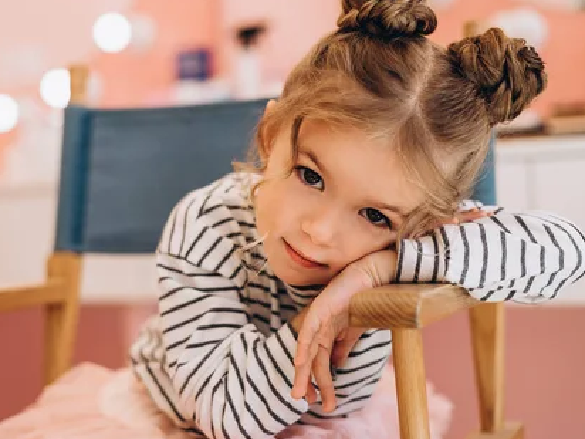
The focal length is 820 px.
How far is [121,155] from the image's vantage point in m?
1.20

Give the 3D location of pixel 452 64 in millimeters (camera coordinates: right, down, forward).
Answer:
(132, -128, 683)

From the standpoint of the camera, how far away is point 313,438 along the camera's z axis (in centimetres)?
80

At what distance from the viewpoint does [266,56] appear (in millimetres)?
1759

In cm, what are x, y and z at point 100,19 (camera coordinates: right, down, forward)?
(-47, -49, 198)

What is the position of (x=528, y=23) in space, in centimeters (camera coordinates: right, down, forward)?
(44, -37, 155)

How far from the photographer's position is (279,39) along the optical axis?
5.74 ft

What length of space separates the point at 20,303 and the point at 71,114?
315mm

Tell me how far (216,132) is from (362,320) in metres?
0.64

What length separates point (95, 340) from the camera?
2.10 m

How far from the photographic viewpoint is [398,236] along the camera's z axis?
692 millimetres

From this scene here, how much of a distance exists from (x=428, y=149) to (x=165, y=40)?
4.44ft

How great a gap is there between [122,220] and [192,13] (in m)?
0.82

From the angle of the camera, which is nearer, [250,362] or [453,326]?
[250,362]

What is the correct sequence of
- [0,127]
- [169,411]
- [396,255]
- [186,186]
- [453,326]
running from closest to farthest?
[396,255], [169,411], [186,186], [453,326], [0,127]

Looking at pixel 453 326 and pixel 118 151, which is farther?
pixel 453 326

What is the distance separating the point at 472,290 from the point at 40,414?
524 millimetres

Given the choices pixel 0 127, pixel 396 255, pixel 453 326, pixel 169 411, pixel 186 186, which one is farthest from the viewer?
pixel 0 127

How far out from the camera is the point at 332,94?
66 centimetres

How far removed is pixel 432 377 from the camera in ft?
5.88

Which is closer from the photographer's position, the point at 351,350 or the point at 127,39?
the point at 351,350

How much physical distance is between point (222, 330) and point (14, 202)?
102 centimetres

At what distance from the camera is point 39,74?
2.05m
